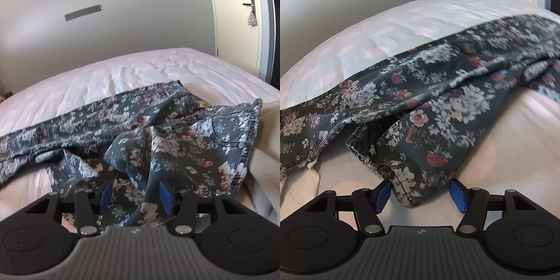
The camera is separated from the waistband at (x=249, y=133) by 0.185 meters.
The camera sees the door at (x=239, y=32) at a depth of 1.216 meters.
The scene depth at the point at (x=262, y=172) is 0.155 meters.
Between the point at (x=98, y=156) and the point at (x=147, y=9), the one lying at greater depth is the point at (x=147, y=9).
The depth of the point at (x=146, y=7) is 1.347 meters.
Of the point at (x=65, y=98) and the point at (x=47, y=163), the one farther from the camera is the point at (x=65, y=98).
